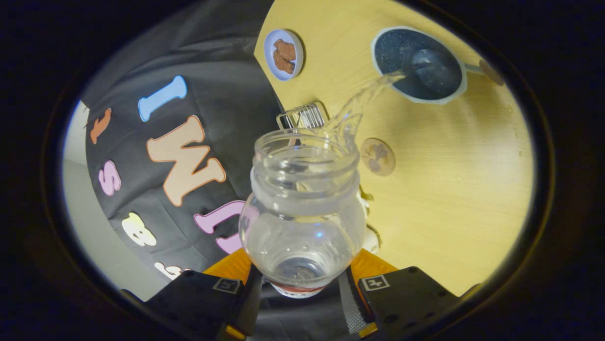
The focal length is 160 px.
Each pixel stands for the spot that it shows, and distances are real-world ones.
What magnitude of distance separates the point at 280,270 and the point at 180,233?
0.809 m

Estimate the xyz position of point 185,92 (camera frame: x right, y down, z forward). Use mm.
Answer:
(-530, -419, 502)

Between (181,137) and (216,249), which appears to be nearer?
(181,137)

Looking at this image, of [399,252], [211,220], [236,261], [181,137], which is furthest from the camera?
[211,220]

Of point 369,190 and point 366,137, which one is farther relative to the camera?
point 369,190

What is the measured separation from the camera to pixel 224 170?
24.35 inches

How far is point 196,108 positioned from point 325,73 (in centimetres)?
57.1

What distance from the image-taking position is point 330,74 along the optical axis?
287mm

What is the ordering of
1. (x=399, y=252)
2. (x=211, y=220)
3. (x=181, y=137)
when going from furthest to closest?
(x=211, y=220) > (x=181, y=137) > (x=399, y=252)

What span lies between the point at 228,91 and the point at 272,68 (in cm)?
28.1

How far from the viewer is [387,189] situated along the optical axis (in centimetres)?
31.2

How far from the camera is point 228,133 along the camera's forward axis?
1.991ft

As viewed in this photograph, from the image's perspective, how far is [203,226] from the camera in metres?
0.603

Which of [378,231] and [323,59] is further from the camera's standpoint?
[378,231]

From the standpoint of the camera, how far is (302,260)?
74mm

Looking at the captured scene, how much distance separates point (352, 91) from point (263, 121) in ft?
1.530

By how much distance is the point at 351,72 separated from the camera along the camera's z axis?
9.53 inches

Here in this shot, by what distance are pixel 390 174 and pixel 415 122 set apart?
133mm

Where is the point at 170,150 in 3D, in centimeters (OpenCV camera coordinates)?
(-56.9, -11.2, 52.1)

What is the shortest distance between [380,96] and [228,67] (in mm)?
704

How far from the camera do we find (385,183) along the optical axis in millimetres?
308

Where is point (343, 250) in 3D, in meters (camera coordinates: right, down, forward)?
(0.023, 0.052, 0.078)

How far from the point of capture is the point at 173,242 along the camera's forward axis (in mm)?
543
